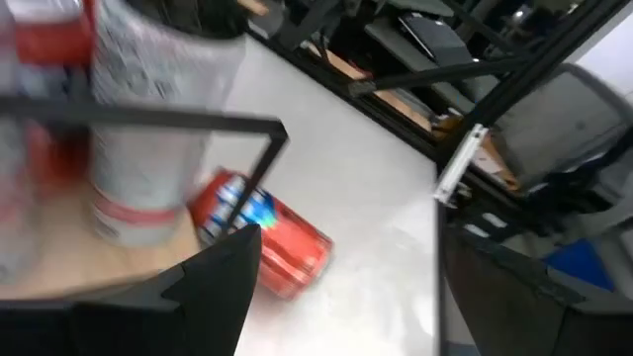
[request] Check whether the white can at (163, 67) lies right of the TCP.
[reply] no
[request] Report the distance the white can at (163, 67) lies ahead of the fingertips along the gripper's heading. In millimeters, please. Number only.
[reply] 30
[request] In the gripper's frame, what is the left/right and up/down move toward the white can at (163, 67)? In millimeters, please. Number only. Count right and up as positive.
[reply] -68, 55
